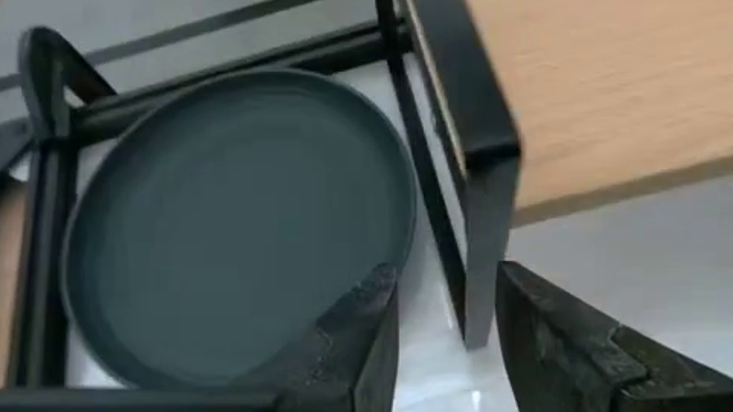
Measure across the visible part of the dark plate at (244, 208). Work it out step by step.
Actual size ≈ 20.8 cm
Edges: (78, 327), (382, 116)
Apparent size = √((382 - 78)² + (327 - 116)²) = 370 px
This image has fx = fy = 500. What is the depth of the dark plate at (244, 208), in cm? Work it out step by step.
Depth = focal length · actual size / apparent size = 500 · 20.8 / 370 = 28.1 cm
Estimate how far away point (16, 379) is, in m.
0.256
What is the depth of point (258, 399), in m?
0.036
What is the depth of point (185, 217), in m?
0.296
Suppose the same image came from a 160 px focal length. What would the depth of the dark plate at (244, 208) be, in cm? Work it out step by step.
Depth = focal length · actual size / apparent size = 160 · 20.8 / 370 = 9.0 cm
